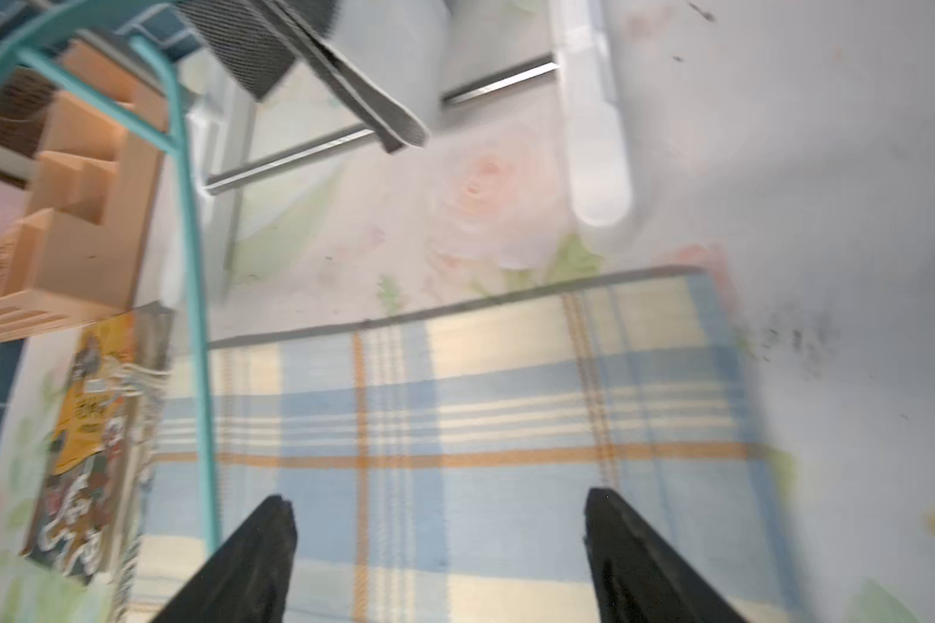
Input: In the approach direction, what's the distance between the fingertips and the plaid cloth seen at (x=437, y=434)?
1: 24.5 cm
2: 13.2 cm
Output: 2: 13.2 cm
Input: What left-right shift would put the TCP in line with the plaid cloth seen at (x=437, y=434)?
Output: Right 0.4 cm.
